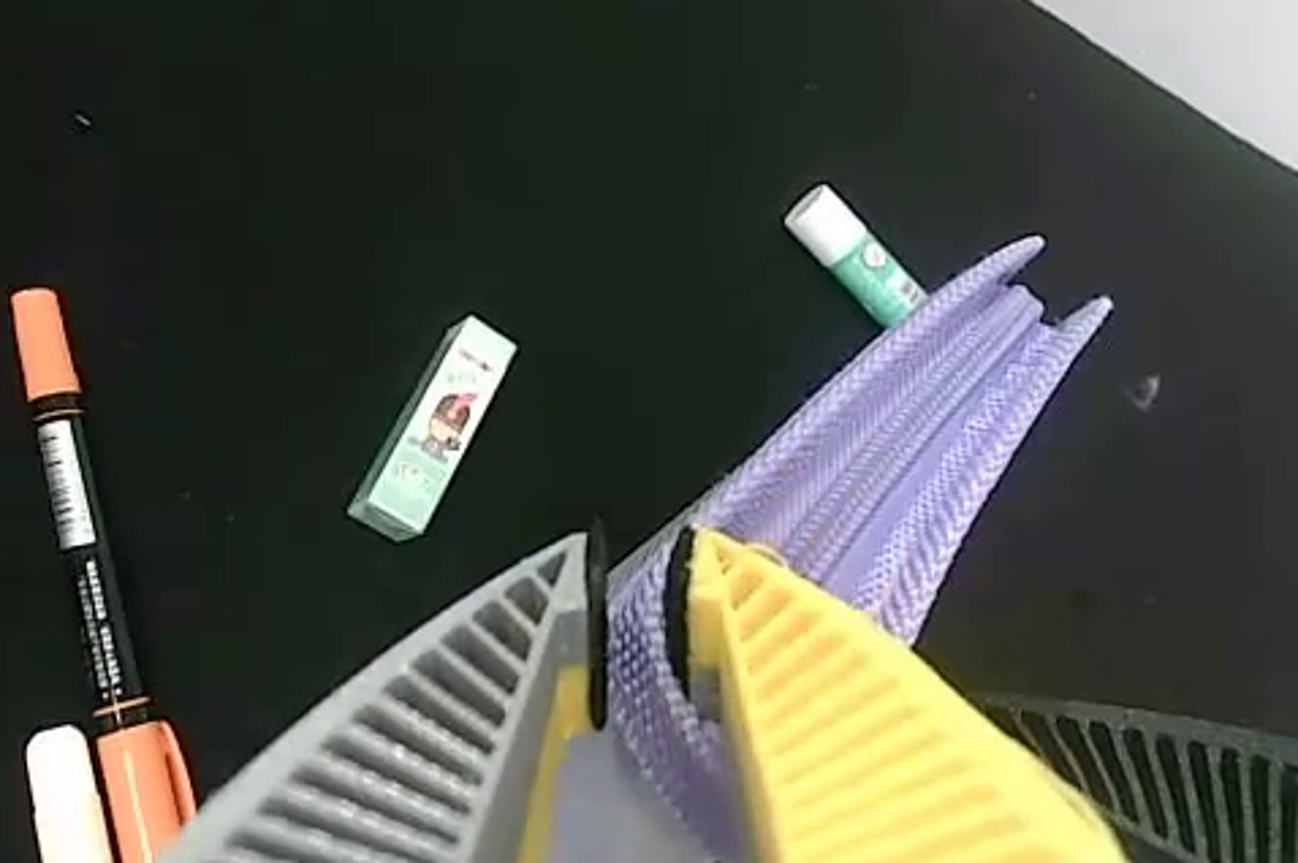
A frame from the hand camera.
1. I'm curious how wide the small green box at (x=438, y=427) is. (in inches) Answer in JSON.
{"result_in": 0.8}
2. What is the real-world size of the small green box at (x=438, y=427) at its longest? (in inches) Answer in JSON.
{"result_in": 2.6}
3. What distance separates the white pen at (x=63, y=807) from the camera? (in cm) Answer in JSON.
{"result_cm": 26.0}
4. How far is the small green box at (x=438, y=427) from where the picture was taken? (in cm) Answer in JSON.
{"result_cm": 33.5}
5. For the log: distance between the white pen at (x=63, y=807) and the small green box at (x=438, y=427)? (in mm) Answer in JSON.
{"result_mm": 123}
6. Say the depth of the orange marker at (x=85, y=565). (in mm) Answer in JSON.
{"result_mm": 280}
